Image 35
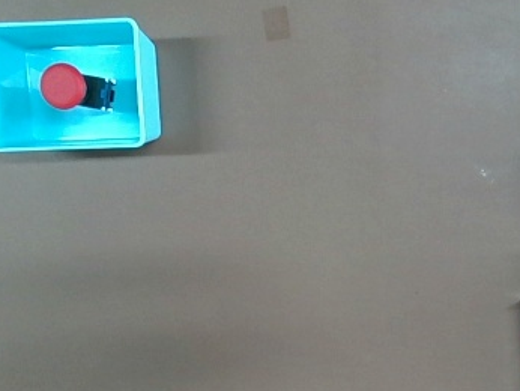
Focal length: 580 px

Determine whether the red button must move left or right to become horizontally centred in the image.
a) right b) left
a
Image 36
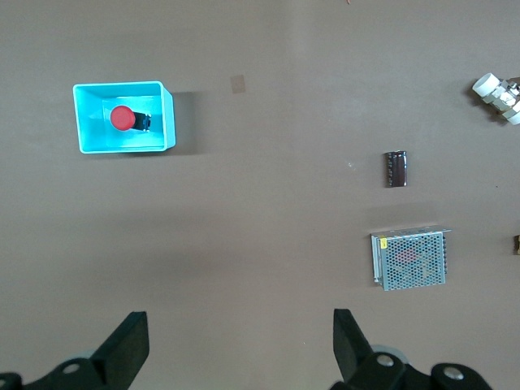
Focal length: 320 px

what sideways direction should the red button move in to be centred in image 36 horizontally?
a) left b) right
b
